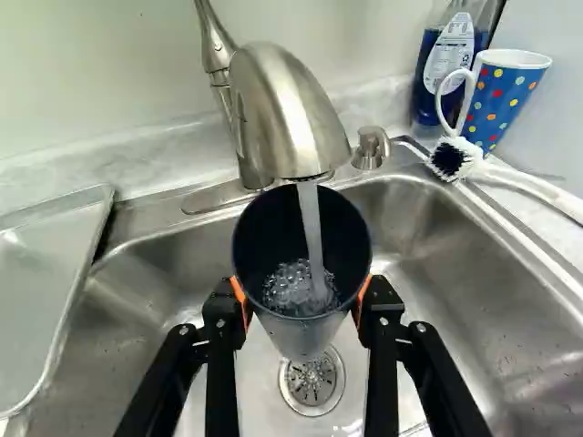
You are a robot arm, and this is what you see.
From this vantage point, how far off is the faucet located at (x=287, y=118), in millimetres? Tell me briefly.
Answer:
The distance between the lens and the faucet located at (x=287, y=118) is 106 mm.
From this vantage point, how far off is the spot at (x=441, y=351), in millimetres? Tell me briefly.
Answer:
The distance between the lens and the spot at (x=441, y=351) is 105 mm.
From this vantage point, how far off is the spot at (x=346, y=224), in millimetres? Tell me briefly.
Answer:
The distance between the lens and the spot at (x=346, y=224) is 140 mm.
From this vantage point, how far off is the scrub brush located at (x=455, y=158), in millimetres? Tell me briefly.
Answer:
The distance between the lens and the scrub brush located at (x=455, y=158) is 315 mm.
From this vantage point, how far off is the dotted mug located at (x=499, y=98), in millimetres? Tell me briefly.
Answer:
The distance between the lens and the dotted mug located at (x=499, y=98) is 287 mm.
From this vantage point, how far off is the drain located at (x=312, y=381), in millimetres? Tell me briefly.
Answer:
The distance between the lens and the drain located at (x=312, y=381) is 367 mm.
